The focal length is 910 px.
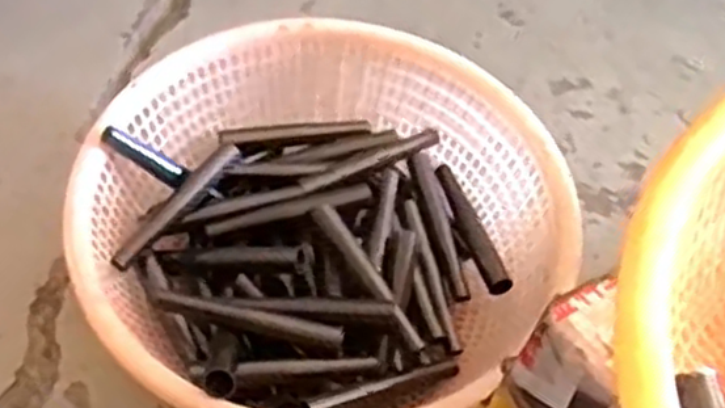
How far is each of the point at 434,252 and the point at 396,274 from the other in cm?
5.8

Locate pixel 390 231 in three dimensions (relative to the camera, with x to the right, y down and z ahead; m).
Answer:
(0.024, 0.024, 0.794)

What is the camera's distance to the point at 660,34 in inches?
42.49

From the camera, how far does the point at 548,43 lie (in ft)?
3.38

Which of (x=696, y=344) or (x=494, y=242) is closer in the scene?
(x=696, y=344)

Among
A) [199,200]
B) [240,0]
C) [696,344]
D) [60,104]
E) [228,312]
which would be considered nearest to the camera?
[696,344]

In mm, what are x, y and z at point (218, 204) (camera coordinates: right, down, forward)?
(-128, 0, 802)

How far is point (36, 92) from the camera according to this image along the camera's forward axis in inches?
36.45

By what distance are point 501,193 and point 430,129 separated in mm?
97

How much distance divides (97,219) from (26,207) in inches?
5.82

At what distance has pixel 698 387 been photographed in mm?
433

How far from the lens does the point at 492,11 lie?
1059 mm

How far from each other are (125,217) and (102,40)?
0.28 m

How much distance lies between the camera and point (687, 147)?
1.319 ft

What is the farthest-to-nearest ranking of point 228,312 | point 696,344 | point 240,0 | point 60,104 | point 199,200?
point 240,0 → point 60,104 → point 199,200 → point 228,312 → point 696,344

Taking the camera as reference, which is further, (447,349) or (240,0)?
(240,0)

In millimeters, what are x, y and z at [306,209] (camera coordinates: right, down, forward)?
(-49, 5, 795)

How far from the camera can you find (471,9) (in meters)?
1.06

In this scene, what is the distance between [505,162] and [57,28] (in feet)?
1.66

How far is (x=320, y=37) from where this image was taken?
847mm

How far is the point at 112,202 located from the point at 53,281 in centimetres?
11.0

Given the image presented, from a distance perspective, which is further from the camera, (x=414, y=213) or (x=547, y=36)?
(x=547, y=36)

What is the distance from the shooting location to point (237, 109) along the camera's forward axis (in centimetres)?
86.6
